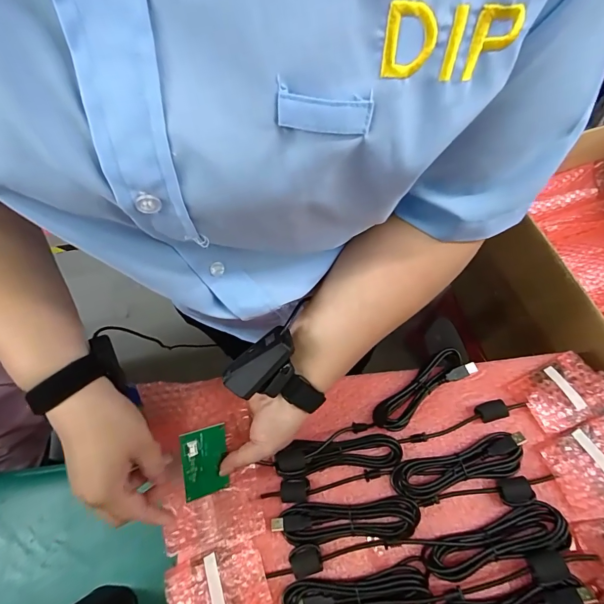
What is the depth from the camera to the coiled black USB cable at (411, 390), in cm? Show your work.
Edge pixels: (356, 432), (455, 349)
Physical size across the view ~ 16.1 cm
Size in pixels = sqrt((455 - 356)**2 + (432 - 349)**2) = 129 px
Focal length ~ 360 px
Distance from the camera = focal length * physical size / size in pixels = 360 * 16.1 / 129 = 44.9 cm
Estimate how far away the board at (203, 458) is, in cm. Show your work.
Edge pixels: (200, 429), (207, 495)
Physical size across the view ~ 6.8 cm
Size in pixels = sqrt((207 - 200)**2 + (495 - 429)**2) = 66 px
Distance from the camera = focal length * physical size / size in pixels = 360 * 6.8 / 66 = 37.1 cm
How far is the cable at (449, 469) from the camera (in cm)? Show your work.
Edge pixels: (393, 489), (522, 449)
Physical size across the view ~ 15.1 cm
Size in pixels = sqrt((522 - 393)**2 + (489 - 449)**2) = 135 px
Distance from the camera = focal length * physical size / size in pixels = 360 * 15.1 / 135 = 40.3 cm
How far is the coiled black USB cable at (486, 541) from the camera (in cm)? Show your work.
Edge pixels: (423, 564), (567, 521)
Physical size across the view ~ 15.4 cm
Size in pixels = sqrt((567 - 423)**2 + (564 - 521)**2) = 150 px
Distance from the camera = focal length * physical size / size in pixels = 360 * 15.4 / 150 = 37.0 cm
